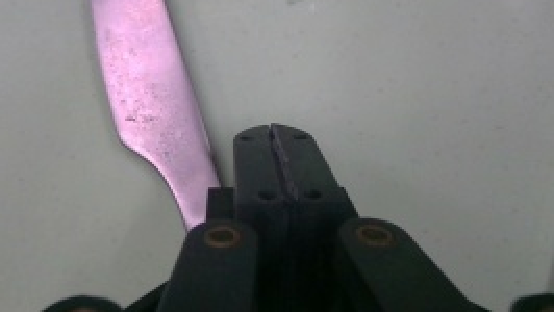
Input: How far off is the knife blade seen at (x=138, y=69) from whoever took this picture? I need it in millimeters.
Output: Roughly 113 mm.
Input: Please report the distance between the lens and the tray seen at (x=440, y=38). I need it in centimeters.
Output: Roughly 12.5 cm.
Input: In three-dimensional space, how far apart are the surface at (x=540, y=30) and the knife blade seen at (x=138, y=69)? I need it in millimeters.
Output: Roughly 109 mm.
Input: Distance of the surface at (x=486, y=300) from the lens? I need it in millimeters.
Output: Roughly 118 mm.
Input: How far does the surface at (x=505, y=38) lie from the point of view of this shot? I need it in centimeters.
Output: Roughly 12.7 cm.
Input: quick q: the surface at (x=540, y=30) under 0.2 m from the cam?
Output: Yes.
